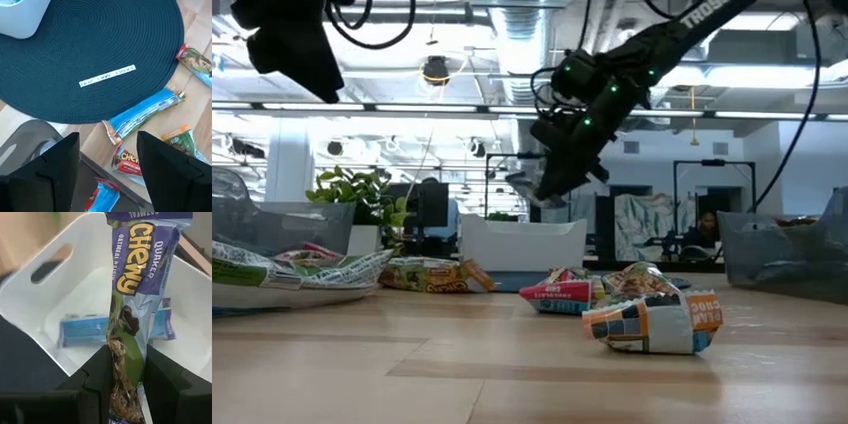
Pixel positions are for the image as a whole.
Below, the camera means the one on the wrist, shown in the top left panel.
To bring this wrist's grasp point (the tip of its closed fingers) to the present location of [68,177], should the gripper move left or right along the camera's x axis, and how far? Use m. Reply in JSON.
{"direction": "left", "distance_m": 0.017}

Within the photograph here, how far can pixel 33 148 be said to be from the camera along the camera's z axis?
0.25 meters

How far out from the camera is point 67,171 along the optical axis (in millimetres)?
75

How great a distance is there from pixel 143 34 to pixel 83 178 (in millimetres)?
262

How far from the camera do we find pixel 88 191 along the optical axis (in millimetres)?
258

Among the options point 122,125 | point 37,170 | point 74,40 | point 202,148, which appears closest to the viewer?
point 37,170

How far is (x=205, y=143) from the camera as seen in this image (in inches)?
11.88

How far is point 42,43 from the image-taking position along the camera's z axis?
0.32 m

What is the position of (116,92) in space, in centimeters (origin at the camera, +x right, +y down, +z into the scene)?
(1.7, -2.1, 30.8)

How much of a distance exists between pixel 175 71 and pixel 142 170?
27.2 centimetres

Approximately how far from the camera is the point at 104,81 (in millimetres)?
311

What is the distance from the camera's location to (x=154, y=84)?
32.0 cm

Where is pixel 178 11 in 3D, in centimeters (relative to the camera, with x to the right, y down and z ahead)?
(13.8, -18.0, 37.3)

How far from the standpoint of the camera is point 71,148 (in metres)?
0.08

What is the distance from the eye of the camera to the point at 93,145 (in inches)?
11.01

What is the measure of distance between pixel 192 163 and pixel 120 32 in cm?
31.2

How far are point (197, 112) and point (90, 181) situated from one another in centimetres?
20.0

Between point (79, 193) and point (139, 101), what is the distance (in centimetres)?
16.4

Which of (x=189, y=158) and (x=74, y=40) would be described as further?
(x=74, y=40)

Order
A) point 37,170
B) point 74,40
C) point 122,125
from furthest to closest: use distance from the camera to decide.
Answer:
point 74,40 > point 122,125 > point 37,170

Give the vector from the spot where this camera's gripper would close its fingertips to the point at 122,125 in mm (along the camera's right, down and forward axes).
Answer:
(21, 8, 166)

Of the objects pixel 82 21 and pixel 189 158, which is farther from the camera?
pixel 82 21

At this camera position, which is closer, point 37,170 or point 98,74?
point 37,170

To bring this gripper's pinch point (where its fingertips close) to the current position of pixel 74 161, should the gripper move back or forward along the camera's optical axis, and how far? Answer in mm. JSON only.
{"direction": "back", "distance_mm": 23}

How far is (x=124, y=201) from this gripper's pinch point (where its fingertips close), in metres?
0.19

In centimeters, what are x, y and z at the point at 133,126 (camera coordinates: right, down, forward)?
(3.9, 2.9, 27.7)

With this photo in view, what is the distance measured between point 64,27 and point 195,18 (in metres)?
0.25
